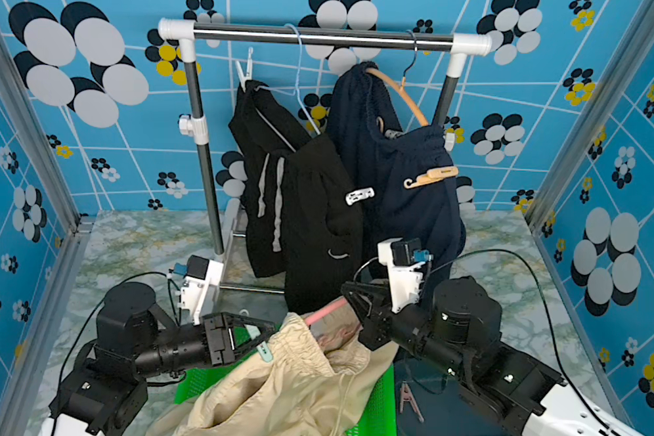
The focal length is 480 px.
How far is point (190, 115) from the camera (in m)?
0.818
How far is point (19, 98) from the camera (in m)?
0.974
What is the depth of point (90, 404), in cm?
51.6
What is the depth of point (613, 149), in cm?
99.8
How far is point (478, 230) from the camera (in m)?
1.207
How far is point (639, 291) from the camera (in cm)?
92.9
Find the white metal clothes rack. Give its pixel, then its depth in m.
(194, 125), 0.824 m
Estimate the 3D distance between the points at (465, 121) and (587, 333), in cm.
54.4
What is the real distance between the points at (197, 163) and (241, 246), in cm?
31.9
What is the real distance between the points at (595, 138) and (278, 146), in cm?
70.2
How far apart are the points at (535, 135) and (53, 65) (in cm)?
103.0
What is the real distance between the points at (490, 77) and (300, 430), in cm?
77.8
